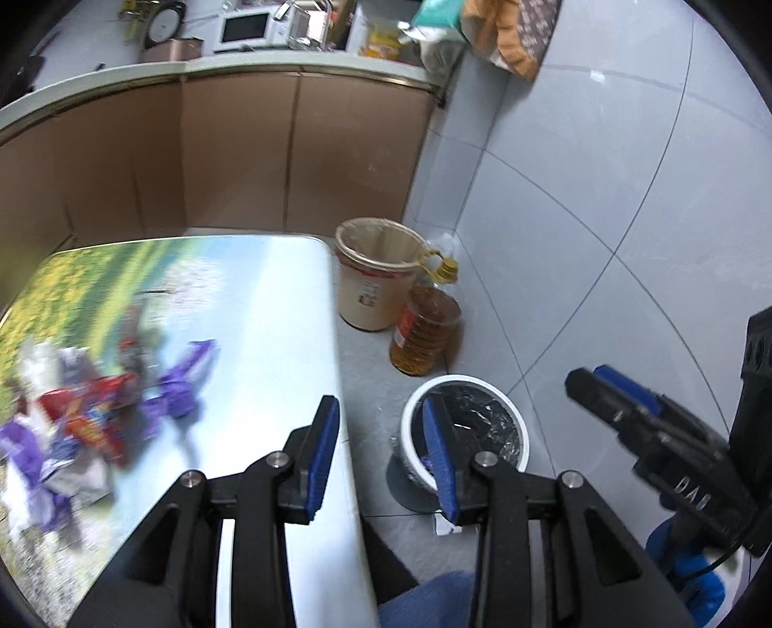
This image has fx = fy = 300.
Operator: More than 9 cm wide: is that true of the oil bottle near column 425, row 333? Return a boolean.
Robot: True
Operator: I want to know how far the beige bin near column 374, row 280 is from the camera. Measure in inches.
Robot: 30.5
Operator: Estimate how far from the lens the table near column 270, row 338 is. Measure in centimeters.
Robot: 27.7
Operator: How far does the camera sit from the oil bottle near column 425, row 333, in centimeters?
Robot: 74.3
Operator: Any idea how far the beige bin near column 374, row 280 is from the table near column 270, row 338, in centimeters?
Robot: 52.3
